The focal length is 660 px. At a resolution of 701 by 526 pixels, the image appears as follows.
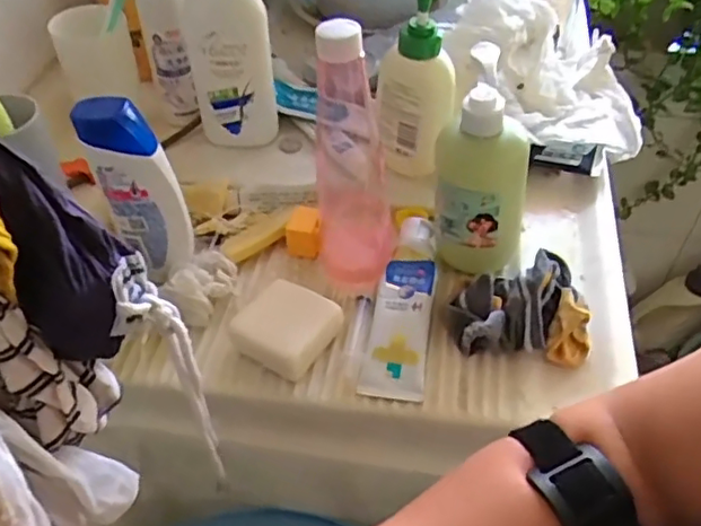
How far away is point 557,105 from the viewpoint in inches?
25.72

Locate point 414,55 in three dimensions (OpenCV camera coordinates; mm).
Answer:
(54, -173, 549)

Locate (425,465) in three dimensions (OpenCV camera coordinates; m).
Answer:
(0.056, 0.152, 0.492)

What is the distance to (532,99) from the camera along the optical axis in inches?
25.19

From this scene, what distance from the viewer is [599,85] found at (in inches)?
27.84

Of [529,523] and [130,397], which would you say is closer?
[529,523]

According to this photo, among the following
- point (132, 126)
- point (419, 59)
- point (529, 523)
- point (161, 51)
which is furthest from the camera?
point (161, 51)

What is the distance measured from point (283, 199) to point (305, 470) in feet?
0.81

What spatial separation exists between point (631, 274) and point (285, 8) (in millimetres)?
1142

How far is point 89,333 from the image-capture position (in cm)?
30.5

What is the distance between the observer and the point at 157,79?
66.8 centimetres

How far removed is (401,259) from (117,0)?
0.37m

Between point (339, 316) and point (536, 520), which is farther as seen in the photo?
point (339, 316)

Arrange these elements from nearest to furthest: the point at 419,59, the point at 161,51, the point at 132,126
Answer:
1. the point at 132,126
2. the point at 419,59
3. the point at 161,51

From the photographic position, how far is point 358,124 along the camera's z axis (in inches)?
24.63

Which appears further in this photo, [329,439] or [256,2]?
[256,2]

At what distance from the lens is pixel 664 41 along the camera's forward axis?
118.9 centimetres

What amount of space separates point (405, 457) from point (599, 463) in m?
0.21

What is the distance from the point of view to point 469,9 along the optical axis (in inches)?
24.04

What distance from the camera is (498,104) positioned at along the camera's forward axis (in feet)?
1.49

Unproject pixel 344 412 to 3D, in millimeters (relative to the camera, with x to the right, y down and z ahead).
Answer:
(-4, 110, 482)

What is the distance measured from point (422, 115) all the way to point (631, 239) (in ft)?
3.65

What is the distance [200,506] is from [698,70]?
3.472 ft
